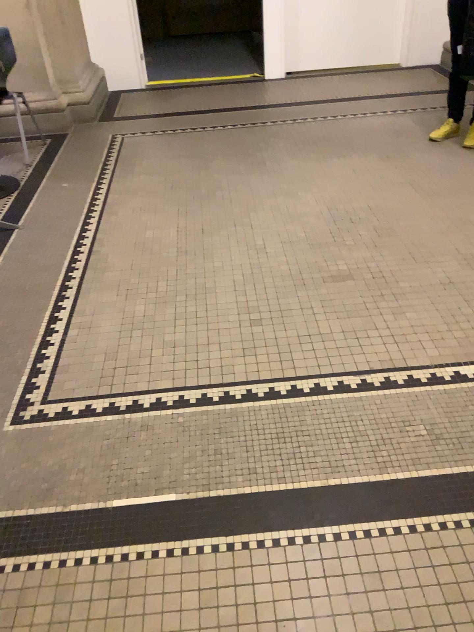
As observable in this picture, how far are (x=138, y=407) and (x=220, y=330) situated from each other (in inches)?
18.5

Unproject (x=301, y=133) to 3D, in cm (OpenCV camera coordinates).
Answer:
(49, -132, 391)

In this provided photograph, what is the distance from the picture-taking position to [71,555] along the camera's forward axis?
1.34m

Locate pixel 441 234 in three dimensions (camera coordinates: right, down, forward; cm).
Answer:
(101, -37, 256)

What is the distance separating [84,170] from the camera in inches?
140

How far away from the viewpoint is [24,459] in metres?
1.61

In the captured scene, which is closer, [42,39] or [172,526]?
[172,526]

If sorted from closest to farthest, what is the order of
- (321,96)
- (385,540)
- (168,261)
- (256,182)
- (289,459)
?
(385,540) → (289,459) → (168,261) → (256,182) → (321,96)

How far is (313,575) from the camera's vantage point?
1.27m

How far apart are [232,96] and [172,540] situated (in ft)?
14.2

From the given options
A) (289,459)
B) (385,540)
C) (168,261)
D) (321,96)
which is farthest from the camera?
(321,96)

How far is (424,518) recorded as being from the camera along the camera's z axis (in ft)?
4.45

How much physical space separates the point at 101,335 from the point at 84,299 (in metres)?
0.30

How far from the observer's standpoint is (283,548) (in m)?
1.32

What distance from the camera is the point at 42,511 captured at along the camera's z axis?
1455 millimetres

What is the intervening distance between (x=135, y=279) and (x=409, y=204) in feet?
5.03

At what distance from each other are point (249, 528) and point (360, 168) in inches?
99.9

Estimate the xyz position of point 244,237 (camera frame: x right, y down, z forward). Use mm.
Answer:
(43, -367, 2656)

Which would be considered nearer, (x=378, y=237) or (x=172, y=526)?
(x=172, y=526)

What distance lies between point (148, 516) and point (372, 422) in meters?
0.74

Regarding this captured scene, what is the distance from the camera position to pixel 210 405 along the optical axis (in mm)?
1754

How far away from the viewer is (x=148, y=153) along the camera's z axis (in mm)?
3756

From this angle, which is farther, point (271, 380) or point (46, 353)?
point (46, 353)
